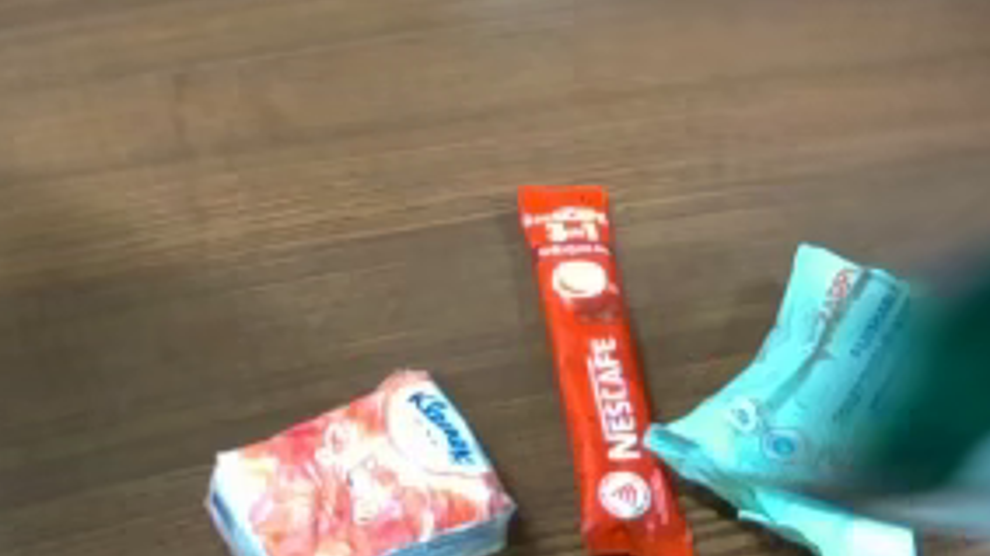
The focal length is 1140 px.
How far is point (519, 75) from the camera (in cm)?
46.4
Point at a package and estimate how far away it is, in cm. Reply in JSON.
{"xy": [362, 505], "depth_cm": 30.3}
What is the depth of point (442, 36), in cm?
47.6
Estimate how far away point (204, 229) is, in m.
0.400
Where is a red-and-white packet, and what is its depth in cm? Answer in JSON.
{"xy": [634, 522], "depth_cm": 32.2}
